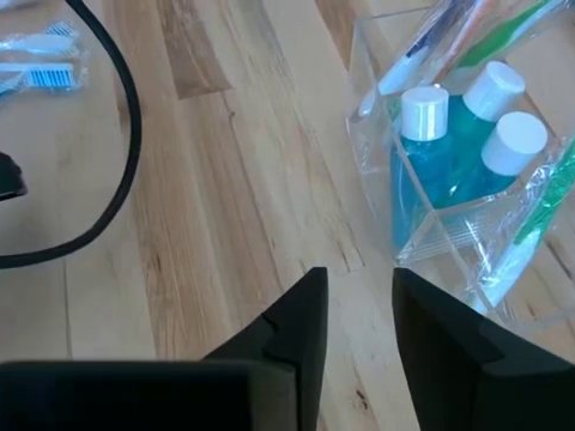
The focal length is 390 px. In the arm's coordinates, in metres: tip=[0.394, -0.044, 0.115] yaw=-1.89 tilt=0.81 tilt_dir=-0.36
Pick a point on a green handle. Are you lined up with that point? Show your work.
Green handle: pixel (563, 162)
Where the gripper would land if it went straight down: (332, 345)
Error right in the picture: about 0.093 m
Error up in the picture: about 0.063 m
Picture right, in the arm's axes = (cos(yaw), sin(yaw)) = (cos(-1.89), sin(-1.89)) = (-0.314, -0.949)
Picture up, in the arm's axes = (-sin(yaw), cos(yaw)) = (0.949, -0.314)
Move = error right * picture right + error up * picture up = 0.093 * (-0.314, -0.949) + 0.063 * (0.949, -0.314) = (0.031, -0.108) m
Target = tip + move = (0.394, -0.044) + (0.031, -0.108) = (0.425, -0.152) m
Distance to move = sqrt(0.031^2 + (-0.108)^2) = 0.112 m
Lined up (within 0.02 m)? 0.112 >= 0.02, so no
